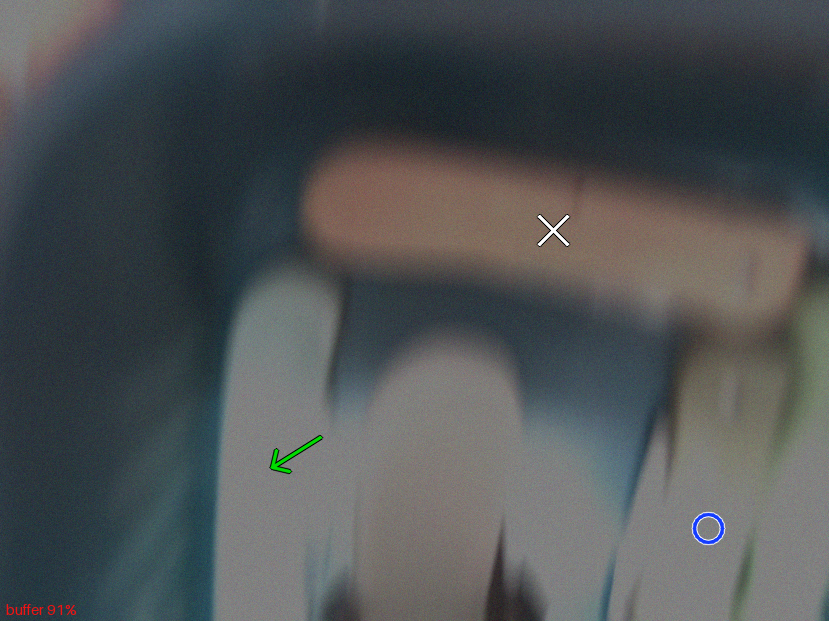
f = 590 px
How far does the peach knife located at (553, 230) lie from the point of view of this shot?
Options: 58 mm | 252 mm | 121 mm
121 mm

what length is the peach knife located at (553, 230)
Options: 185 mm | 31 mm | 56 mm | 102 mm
102 mm

